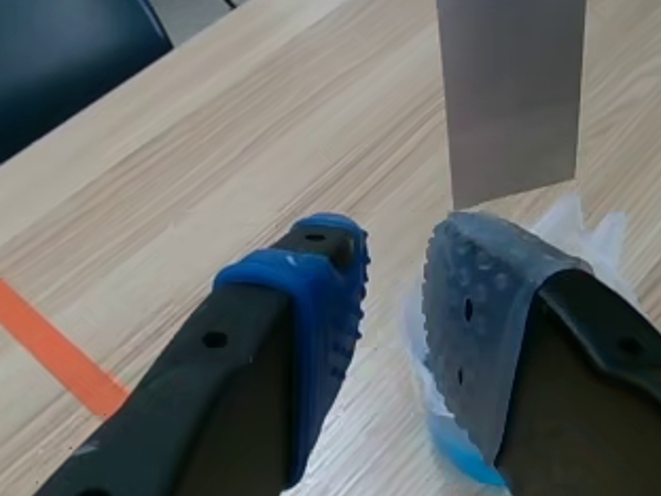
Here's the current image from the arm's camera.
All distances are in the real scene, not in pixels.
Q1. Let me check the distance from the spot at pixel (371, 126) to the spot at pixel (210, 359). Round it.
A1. Estimated: 47 centimeters.

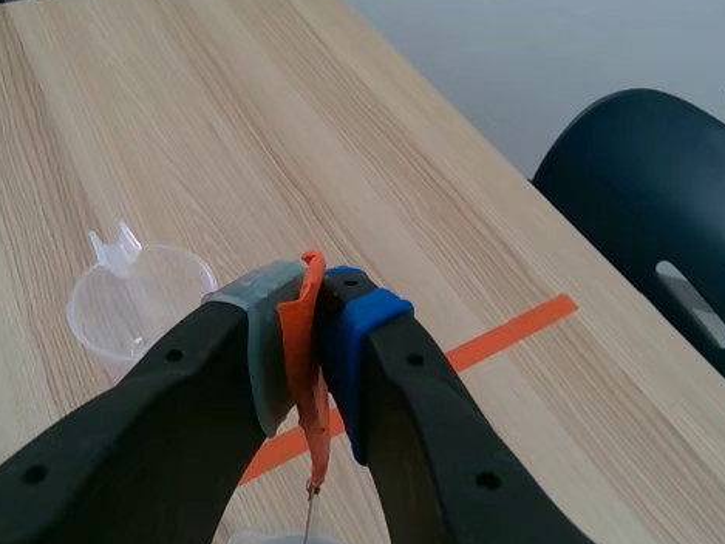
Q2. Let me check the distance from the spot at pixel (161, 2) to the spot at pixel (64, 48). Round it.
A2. Estimated: 14 centimeters.

